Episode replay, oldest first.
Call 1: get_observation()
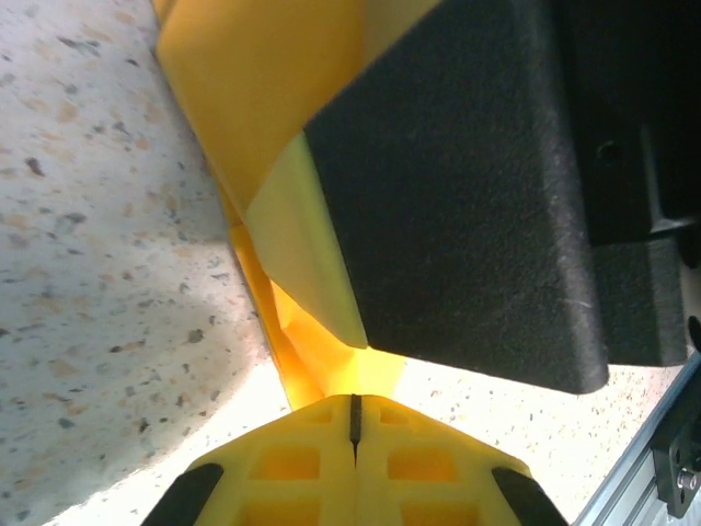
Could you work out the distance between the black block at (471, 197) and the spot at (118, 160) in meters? 0.076
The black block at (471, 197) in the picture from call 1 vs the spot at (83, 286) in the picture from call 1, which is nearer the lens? black block at (471, 197) in the picture from call 1
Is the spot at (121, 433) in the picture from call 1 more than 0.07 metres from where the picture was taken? yes
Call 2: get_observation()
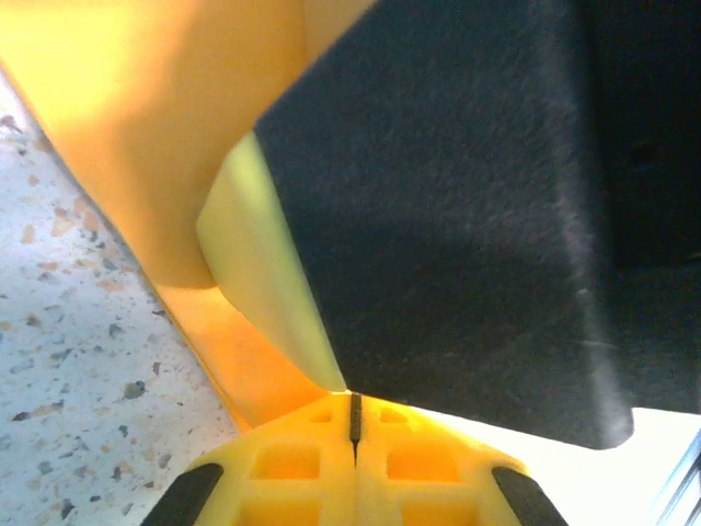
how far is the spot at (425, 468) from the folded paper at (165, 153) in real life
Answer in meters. 0.072
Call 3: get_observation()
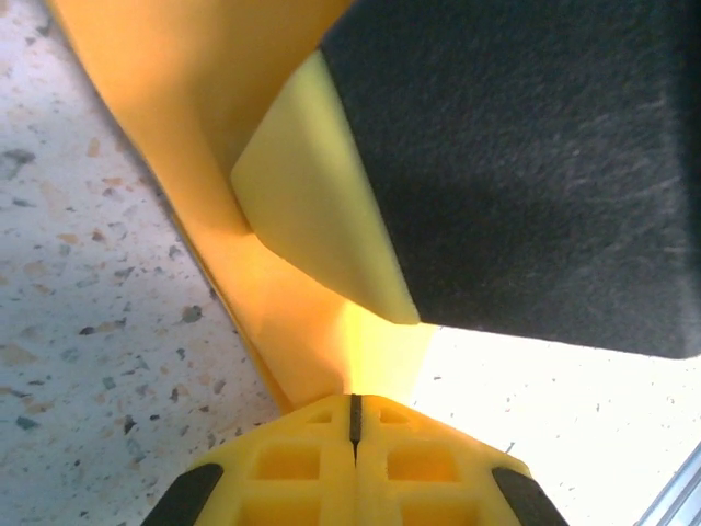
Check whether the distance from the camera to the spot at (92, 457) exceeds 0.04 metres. yes
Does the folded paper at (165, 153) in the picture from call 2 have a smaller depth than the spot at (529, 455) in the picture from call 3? yes
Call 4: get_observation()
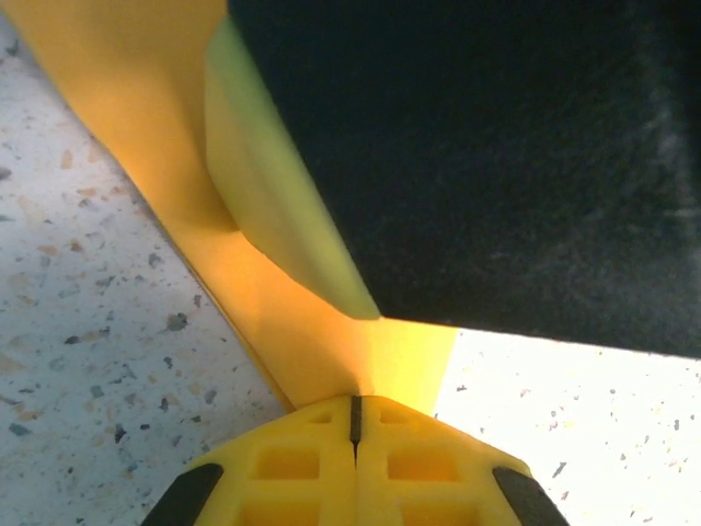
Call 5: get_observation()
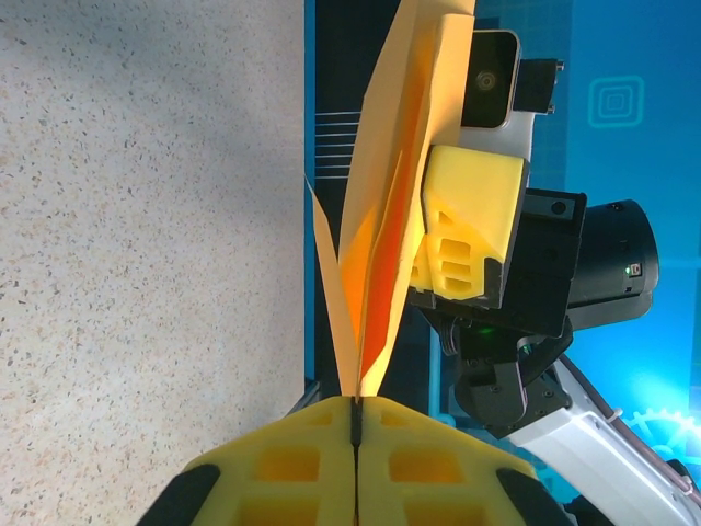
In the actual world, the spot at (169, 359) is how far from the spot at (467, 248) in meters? 0.287
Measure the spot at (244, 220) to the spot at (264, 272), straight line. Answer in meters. 0.082
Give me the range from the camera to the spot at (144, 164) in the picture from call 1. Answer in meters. 0.093
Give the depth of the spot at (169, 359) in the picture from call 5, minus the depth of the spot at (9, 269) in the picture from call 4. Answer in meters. 0.273
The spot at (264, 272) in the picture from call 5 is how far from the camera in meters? 0.529
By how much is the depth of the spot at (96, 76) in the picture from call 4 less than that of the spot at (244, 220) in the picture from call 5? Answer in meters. 0.403
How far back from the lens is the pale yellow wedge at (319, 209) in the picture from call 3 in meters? 0.056
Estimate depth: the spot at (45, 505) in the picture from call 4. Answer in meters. 0.075
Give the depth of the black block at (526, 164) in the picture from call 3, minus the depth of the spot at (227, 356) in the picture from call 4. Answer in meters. -0.040
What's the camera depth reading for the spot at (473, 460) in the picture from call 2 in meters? 0.064
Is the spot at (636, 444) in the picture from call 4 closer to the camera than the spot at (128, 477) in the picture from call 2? no
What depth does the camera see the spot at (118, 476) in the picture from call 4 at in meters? 0.079
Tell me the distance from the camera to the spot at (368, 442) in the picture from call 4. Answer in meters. 0.069
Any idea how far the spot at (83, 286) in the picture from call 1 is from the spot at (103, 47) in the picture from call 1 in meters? 0.050
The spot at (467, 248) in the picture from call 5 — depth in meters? 0.139
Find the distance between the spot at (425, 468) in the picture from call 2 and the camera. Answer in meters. 0.071
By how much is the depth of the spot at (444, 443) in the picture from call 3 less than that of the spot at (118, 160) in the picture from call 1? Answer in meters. 0.022
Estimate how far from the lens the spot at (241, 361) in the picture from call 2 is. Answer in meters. 0.090
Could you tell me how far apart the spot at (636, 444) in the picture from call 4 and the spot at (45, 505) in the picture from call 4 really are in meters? 0.153
